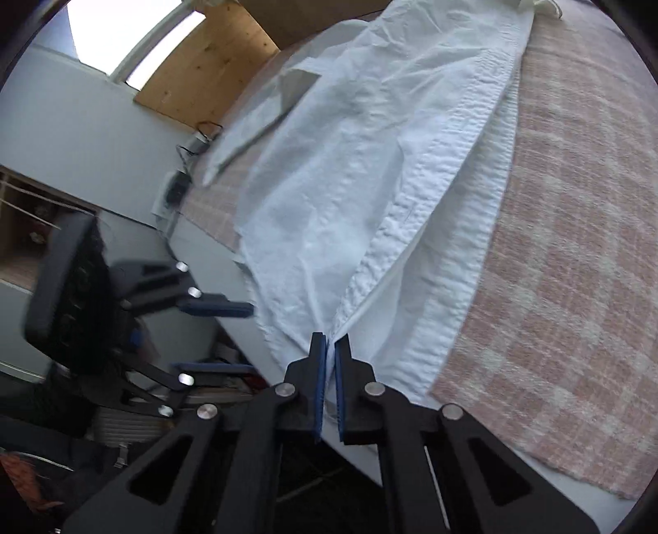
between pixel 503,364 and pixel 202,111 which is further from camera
Pixel 202,111.
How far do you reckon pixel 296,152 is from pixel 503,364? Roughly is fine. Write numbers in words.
Twenty-six centimetres.
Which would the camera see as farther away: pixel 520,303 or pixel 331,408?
Pixel 331,408.
